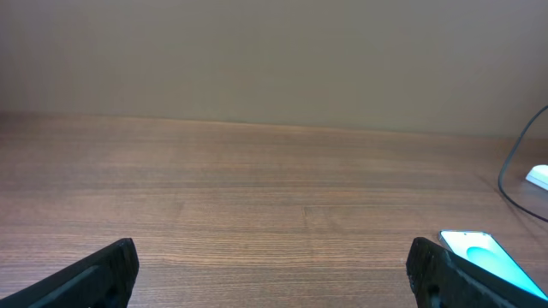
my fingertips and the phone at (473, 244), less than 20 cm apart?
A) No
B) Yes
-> A
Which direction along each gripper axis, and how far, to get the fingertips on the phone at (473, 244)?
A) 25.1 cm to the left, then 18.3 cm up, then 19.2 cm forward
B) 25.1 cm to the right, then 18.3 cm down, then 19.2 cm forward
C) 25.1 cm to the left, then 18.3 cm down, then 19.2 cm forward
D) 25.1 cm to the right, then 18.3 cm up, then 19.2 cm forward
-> B
